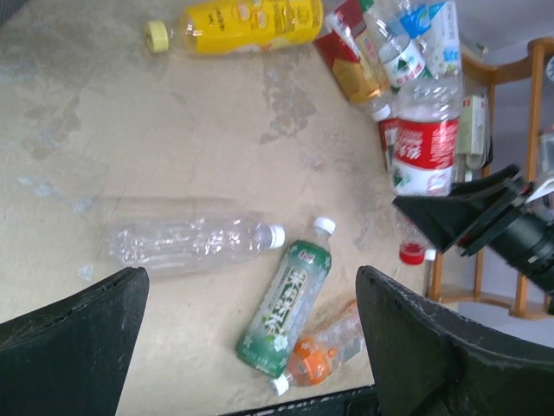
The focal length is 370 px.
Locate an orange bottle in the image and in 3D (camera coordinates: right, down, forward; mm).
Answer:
(317, 351), at (54, 194, 503)

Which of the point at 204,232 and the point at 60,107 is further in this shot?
the point at 204,232

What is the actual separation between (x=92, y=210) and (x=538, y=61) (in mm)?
757

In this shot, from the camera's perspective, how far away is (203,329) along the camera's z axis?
0.464m

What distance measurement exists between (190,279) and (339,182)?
282mm

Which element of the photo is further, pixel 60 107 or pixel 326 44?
pixel 326 44

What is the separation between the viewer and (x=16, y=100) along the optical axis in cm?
34.2

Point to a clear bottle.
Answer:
(187, 243)

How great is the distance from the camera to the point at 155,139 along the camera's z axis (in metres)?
0.421

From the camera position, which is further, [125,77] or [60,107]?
[125,77]

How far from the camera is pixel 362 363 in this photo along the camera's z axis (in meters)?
0.643

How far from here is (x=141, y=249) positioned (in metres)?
0.382

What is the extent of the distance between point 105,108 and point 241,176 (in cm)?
18.0

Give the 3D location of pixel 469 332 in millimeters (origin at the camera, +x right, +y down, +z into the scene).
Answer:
(42, 27, 82)

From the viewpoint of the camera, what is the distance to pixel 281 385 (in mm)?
480

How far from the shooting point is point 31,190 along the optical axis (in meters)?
0.351

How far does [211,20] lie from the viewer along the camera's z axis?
15.85 inches

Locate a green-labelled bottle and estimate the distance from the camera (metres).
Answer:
(286, 299), 0.472 metres

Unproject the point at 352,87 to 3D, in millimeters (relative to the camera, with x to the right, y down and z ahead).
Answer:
(113, -179, 560)

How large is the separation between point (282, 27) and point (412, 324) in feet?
1.408
